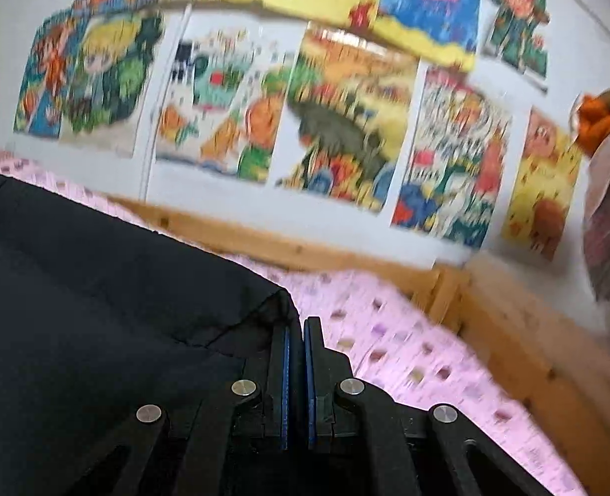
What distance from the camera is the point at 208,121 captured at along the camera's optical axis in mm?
577

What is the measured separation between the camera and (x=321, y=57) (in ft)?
1.772

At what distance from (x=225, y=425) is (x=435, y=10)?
793mm

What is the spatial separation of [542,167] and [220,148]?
31.40 inches

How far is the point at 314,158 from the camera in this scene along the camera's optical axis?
0.605 m

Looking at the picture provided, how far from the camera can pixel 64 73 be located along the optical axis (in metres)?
0.513

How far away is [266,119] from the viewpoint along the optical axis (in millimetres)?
580

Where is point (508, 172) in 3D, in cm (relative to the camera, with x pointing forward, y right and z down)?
(60.9, 49.4, -18.2)

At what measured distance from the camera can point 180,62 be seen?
534 mm

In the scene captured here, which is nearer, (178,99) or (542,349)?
(542,349)

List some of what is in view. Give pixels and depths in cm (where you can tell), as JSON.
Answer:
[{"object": "pink dotted sheet", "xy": [414, 350], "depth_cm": 31.2}, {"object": "orange toy", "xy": [598, 124]}]

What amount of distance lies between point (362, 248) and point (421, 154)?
0.798 feet

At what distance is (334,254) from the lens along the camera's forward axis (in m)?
0.598

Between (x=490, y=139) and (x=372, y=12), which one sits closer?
(x=372, y=12)

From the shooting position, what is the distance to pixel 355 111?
0.575 meters

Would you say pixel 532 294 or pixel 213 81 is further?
pixel 213 81

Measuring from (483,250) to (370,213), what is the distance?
0.311m

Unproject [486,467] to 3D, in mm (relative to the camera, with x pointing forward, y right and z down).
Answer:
(45, 41, 48)
